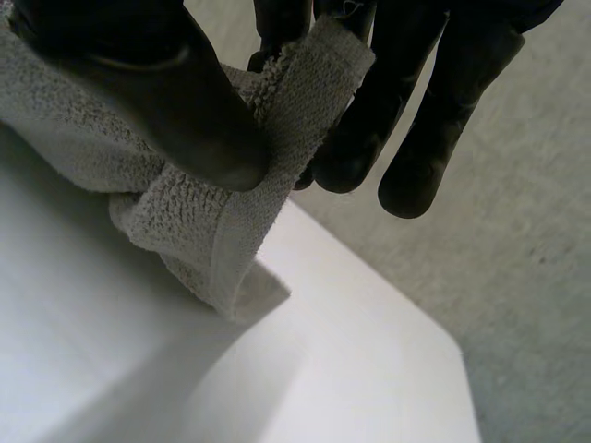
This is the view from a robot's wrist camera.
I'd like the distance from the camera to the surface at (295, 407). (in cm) Approximately 29.8 centimetres.
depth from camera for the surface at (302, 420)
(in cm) The camera is 29.2 centimetres from the surface at (302, 420).
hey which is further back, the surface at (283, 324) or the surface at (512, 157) The surface at (512, 157) is further.
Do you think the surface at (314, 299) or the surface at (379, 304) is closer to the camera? I'd say the surface at (314, 299).
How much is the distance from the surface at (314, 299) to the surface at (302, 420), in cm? Close to 17.9 centimetres.
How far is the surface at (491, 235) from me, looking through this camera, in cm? About 63.7 centimetres.
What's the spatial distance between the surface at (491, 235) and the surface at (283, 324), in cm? approx 45.1 centimetres
